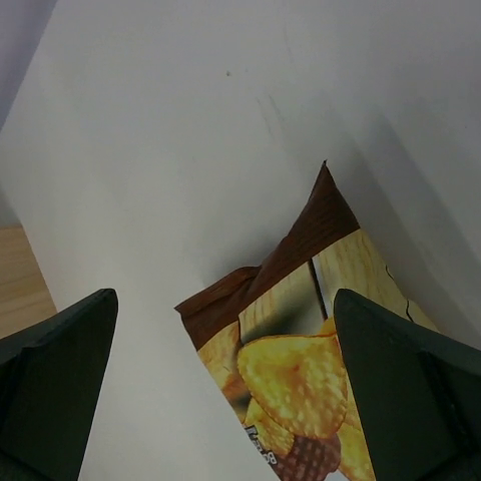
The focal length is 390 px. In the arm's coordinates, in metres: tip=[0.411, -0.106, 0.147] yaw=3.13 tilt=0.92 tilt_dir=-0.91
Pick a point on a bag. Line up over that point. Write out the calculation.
Bag: at (261, 328)
Going straight down, the gripper lands at: (313, 260)
Error right in the picture ≈ -0.028 m
Error up in the picture ≈ -0.042 m
Picture right, in the arm's axes = (cos(yaw), sin(yaw)) = (cos(3.13), sin(3.13)) = (-1.000, 0.012)
Picture up, in the arm's axes = (-sin(yaw), cos(yaw)) = (-0.012, -1.000)
Move = error right · picture right + error up · picture up = -0.028 · (-1.000, 0.012) + (-0.042) · (-0.012, -1.000) = (0.029, 0.042) m
Target = tip + move = (0.411, -0.106) + (0.029, 0.042) = (0.440, -0.064) m
Length of the move = √(0.029² + 0.042²) = 0.051 m
Lined up to begin with (within 0.02 m)? 0.051 ≥ 0.02, so no
